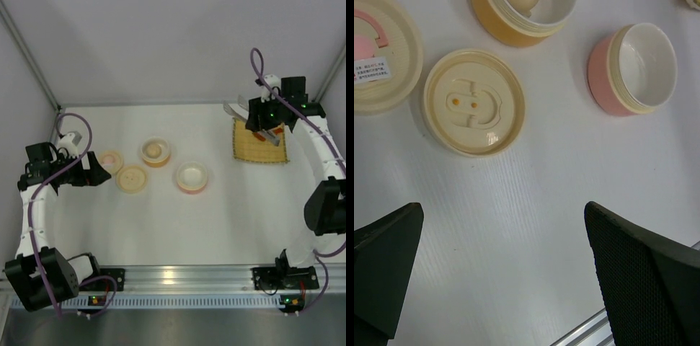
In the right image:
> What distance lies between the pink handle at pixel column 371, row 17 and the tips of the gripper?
22.7 centimeters.
